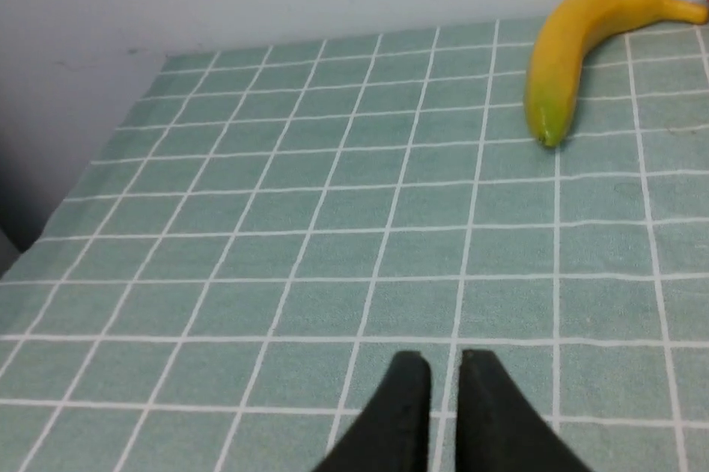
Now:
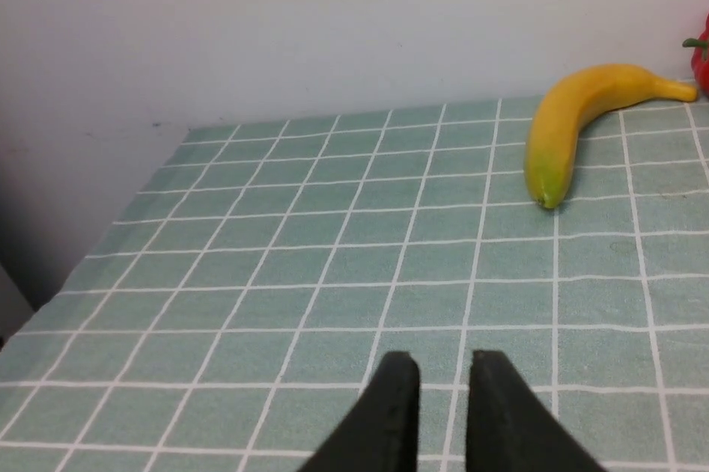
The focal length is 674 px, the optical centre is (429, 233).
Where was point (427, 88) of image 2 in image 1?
[419, 10]
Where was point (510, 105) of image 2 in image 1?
[509, 28]
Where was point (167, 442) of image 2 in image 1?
[157, 399]
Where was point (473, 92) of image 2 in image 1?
[468, 14]
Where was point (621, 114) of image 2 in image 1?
[626, 38]
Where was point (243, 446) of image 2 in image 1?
[236, 403]
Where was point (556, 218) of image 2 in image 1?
[557, 156]
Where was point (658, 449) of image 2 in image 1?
[663, 405]
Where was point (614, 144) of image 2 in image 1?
[619, 73]
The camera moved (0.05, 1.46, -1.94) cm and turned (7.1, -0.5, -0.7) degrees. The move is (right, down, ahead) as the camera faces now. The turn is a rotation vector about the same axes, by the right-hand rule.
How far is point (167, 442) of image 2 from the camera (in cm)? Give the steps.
Match in image 1: (157, 399)
Lens distortion: small
With the camera's turn undone = (157, 399) rotated by (-7.1, 0.5, 0.7) degrees = (151, 487)
Parallax in y = 487 - 442 = 45 px
Pixels from centre = 487 - 233 = 254 px
Depth = (focal length * move down - pixels from centre * move ahead) / parallax = (674 * 1.46 - 254 * (-1.94)) / 45 = (984.04 - (-492.76)) / 45 = 1476.8 / 45 = 32.8 cm
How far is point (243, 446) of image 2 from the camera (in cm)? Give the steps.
Match in image 1: (236, 403)
Lens distortion: small
With the camera's turn undone = (236, 403) rotated by (-7.1, 0.5, 0.7) degrees = (232, 492)
Parallax in y = 492 - 446 = 46 px
Pixels from centre = 492 - 233 = 259 px
Depth = (focal length * move down - pixels from centre * move ahead) / parallax = (674 * 1.46 - 259 * (-1.94)) / 46 = (984.04 - (-502.46)) / 46 = 1486.5 / 46 = 32.3 cm
